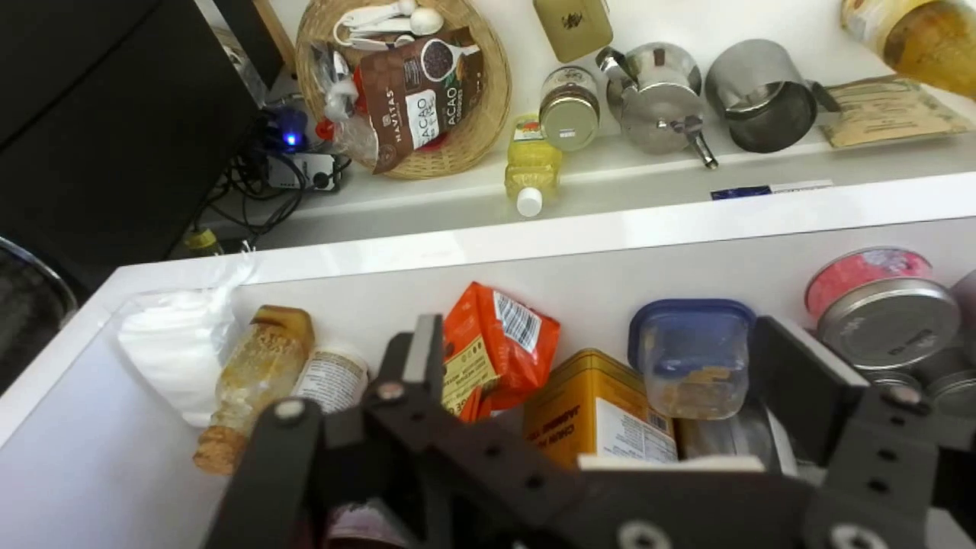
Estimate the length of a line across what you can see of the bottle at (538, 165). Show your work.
Actual size ≈ 6.8 cm
Endpoints: (508, 163), (559, 168)
Size in pixels = √((559 - 508)² + (168 - 163)²) = 51 px
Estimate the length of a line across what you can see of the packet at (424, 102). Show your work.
Actual size ≈ 11.8 cm
Endpoints: (406, 45), (435, 137)
Size in pixels = √((435 - 406)² + (137 - 45)²) = 96 px
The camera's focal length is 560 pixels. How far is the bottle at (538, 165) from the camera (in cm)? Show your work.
Distance from the camera = focal length · actual size / size in pixels = 560 · 6.8 / 51 = 74.7 cm
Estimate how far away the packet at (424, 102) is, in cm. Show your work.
Distance from the camera = focal length · actual size / size in pixels = 560 · 11.8 / 96 = 68.8 cm
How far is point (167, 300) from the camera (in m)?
0.411
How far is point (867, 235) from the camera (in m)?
0.314
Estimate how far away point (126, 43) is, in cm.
50.1
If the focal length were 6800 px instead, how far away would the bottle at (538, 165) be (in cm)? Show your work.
Distance from the camera = focal length · actual size / size in pixels = 6800 · 6.8 / 51 = 906.7 cm
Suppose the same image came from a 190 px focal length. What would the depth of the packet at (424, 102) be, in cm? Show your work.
Distance from the camera = focal length · actual size / size in pixels = 190 · 11.8 / 96 = 23.4 cm
